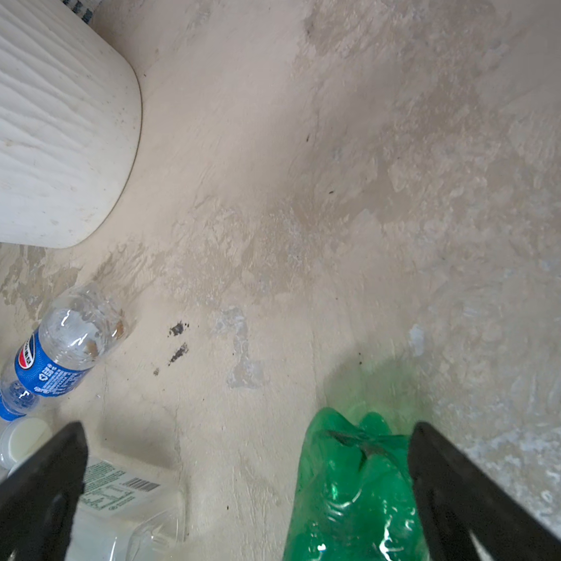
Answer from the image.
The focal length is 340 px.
Prompt: Need to know: does aligning with the crumpled green plastic bottle at pixel <350, 484> require a leftward move of the jaws?
Response: nope

Prompt: Should the arm shift up or down, in the image from its camera, to be aimed at the crumpled green plastic bottle at pixel <350, 484>?
Response: down

Prompt: I want to know how far the crumpled green plastic bottle at pixel <350, 484> is from the camera. Report lengths in cm. Digits only.
Response: 15.2

